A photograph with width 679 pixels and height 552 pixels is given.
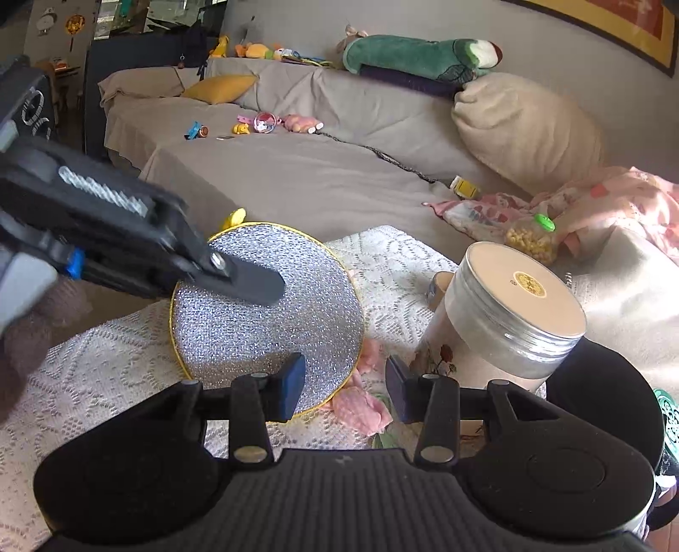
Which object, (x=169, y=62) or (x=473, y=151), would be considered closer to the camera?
(x=473, y=151)

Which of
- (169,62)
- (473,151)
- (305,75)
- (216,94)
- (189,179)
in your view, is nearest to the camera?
(189,179)

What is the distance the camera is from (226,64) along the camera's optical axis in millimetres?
1404

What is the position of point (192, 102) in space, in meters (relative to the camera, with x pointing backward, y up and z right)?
(-1.186, 0.865, -0.710)

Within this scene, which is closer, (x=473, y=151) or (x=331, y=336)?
(x=331, y=336)

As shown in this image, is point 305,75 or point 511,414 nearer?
point 511,414

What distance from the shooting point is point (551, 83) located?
2.329ft

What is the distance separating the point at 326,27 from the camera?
114.5 centimetres

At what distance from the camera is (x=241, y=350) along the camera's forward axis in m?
0.150

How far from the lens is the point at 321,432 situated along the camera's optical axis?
6.25 inches

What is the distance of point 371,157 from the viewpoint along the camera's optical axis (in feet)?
2.937

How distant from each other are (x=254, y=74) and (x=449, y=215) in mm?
1292

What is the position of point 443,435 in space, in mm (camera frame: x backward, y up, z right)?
(-63, -34, 23)

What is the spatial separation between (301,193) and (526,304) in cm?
52.8

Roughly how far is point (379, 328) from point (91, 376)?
0.203 m

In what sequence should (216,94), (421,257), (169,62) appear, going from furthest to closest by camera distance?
1. (169,62)
2. (216,94)
3. (421,257)

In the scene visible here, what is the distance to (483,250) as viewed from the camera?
0.486 feet

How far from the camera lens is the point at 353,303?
176 mm

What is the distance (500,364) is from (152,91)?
80.27 inches

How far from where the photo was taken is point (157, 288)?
0.497ft

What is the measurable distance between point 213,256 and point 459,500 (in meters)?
0.119

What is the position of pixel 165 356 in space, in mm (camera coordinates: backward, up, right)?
(-169, -43, -109)

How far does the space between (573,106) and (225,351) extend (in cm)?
99.2
